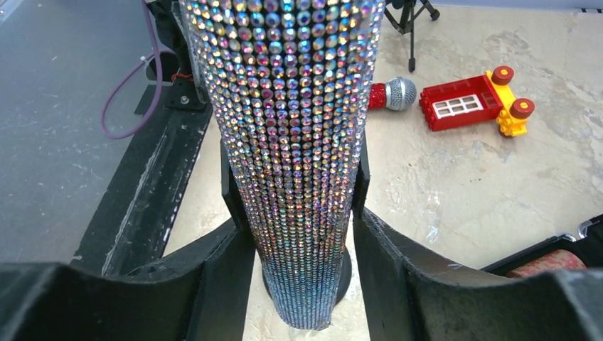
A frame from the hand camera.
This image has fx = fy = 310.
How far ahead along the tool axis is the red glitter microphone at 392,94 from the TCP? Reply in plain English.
32.0 cm.
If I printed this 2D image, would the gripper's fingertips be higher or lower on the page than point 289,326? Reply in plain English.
The gripper's fingertips are higher in the 2D image.
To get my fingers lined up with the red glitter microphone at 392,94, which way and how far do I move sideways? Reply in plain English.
From here, 13.0 cm right.
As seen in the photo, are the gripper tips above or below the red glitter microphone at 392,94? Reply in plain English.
The gripper tips appear below the red glitter microphone at 392,94 in the photo.
